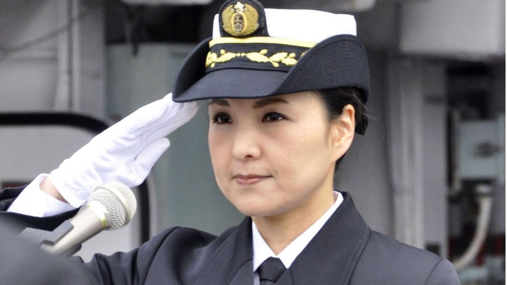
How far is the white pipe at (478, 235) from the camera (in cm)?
870.8
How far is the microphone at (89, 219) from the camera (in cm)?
429.1
